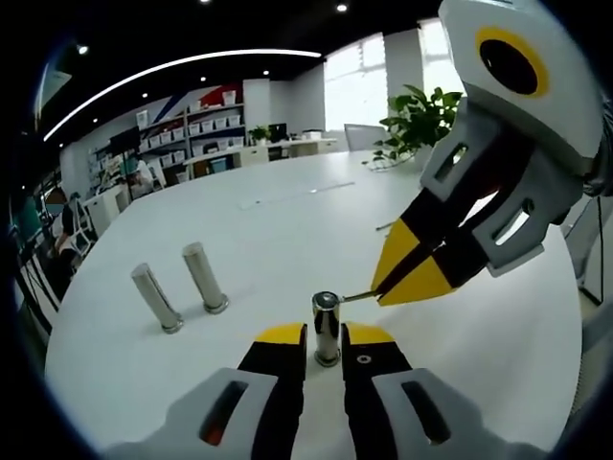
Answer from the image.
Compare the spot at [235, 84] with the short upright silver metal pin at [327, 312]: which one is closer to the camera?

short upright silver metal pin at [327, 312]

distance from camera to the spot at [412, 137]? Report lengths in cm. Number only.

63.3

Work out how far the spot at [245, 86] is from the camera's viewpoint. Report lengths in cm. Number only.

395.2

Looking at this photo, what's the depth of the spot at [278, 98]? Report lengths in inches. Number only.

178.0

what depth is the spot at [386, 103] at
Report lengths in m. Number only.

2.542

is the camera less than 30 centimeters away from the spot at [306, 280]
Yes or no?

Yes

